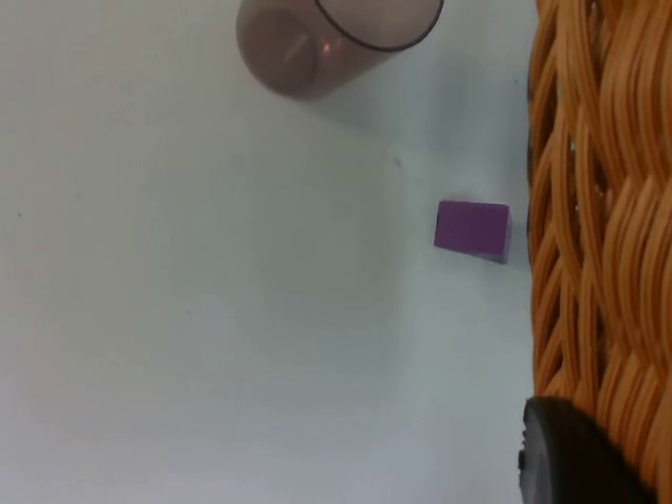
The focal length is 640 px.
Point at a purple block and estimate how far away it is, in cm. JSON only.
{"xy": [469, 228], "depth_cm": 40.4}
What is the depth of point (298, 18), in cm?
28.7
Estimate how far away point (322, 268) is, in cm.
36.9
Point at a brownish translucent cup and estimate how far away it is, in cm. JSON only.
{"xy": [305, 47], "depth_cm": 30.2}
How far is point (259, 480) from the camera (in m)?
0.344
